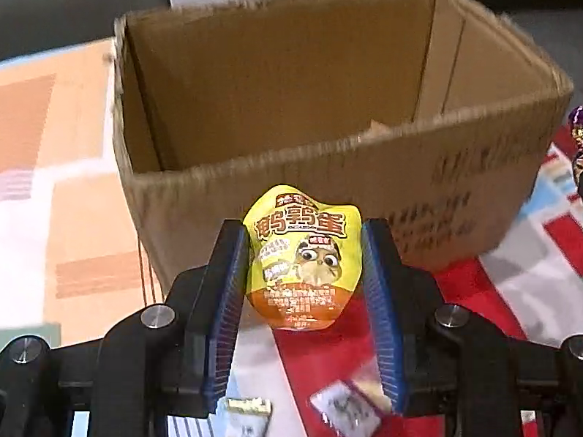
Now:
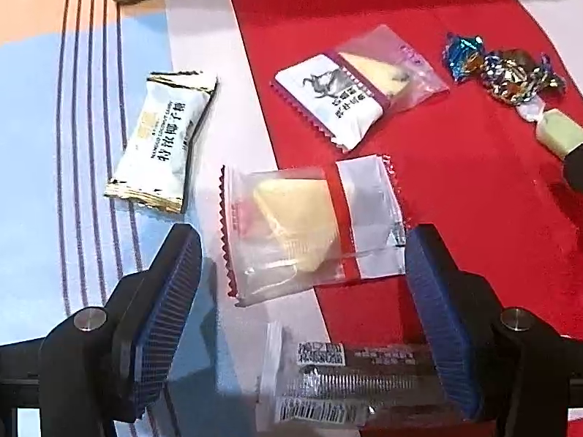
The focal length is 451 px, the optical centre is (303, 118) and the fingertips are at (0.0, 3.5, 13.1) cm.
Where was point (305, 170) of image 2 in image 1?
out of view
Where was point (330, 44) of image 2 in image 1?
[346, 371]
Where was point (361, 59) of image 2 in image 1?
[367, 384]
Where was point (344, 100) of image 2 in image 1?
[355, 417]
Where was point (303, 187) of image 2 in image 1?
out of view
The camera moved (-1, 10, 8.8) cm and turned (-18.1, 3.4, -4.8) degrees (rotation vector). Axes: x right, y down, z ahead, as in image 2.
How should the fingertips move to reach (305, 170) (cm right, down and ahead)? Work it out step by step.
Match in image 1: out of view, so can't triangulate
Depth by eye ≈ 15.0 cm
Right of the camera = (x - centre x) × depth / focal length = (305 - 303) × 15.0 / 451 = 0.1 cm
Down from the camera = (y - centre y) × depth / focal length = (170 - 118) × 15.0 / 451 = 1.7 cm
Offset = (right, down, depth) - fingertips = (0.1, 1.7, 15.0) - (0.0, 3.5, 13.1) = (0.1, -1.8, 1.9) cm
Between the fingers? no
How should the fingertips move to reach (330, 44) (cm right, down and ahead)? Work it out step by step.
Match in image 1: (346, 371)
Lens distortion: too large to triangulate
Depth by eye ≈ 19.0 cm
Right of the camera = (x - centre x) × depth / focal length = (330 - 303) × 19.0 / 451 = 1.1 cm
Down from the camera = (y - centre y) × depth / focal length = (44 - 118) × 19.0 / 451 = -3.1 cm
Offset = (right, down, depth) - fingertips = (1.1, -3.1, 19.0) - (0.0, 3.5, 13.1) = (1.1, -6.6, 5.9) cm
Between the fingers? no
